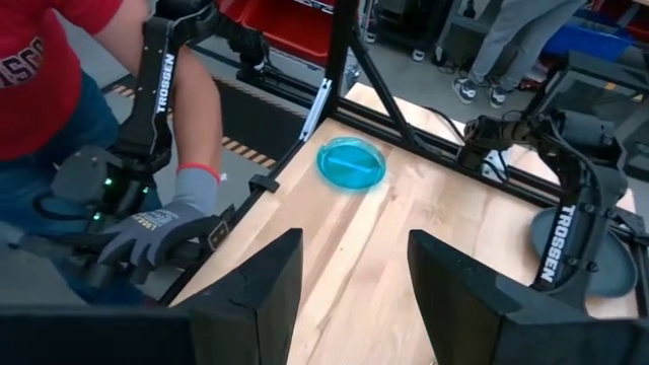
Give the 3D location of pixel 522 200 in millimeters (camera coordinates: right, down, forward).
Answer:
(447, 37, 739)

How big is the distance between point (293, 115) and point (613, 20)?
2589 millimetres

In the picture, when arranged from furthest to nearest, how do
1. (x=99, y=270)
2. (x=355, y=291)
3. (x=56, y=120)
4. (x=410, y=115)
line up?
1. (x=410, y=115)
2. (x=56, y=120)
3. (x=355, y=291)
4. (x=99, y=270)

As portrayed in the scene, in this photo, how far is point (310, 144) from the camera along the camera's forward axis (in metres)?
0.78

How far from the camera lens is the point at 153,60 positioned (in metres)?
0.44

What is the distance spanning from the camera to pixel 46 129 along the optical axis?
617mm

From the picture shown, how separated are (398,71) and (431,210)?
2.14 metres

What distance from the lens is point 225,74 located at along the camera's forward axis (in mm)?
2377

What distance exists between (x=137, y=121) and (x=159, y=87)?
0.176 ft

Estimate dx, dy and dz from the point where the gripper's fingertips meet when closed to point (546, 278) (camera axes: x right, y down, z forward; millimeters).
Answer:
(246, 91, 269)

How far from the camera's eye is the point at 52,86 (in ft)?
1.89

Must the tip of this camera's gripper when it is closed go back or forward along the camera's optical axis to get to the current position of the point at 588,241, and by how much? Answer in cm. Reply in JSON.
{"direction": "forward", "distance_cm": 25.3}

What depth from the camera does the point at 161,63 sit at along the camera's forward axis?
437mm

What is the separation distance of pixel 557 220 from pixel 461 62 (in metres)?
2.66

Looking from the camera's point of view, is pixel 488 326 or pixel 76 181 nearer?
pixel 488 326

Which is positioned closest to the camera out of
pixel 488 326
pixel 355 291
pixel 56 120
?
pixel 488 326

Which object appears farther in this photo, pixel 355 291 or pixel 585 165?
pixel 355 291

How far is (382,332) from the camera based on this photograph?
52.3 centimetres

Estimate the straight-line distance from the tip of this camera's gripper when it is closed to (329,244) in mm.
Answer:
513

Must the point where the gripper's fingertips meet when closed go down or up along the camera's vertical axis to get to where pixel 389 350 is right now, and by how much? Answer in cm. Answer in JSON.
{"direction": "down", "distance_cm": 24.0}

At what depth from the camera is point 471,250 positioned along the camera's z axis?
0.64m

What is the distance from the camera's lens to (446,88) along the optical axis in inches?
98.51

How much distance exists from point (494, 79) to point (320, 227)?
232.7cm

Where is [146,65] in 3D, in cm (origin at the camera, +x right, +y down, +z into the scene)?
(-23.9, -15.8, 43.5)

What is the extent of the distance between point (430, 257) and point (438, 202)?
659 millimetres

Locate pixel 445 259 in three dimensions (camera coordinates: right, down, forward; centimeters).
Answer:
(3.0, 1.9, 8.3)

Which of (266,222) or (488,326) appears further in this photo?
(266,222)
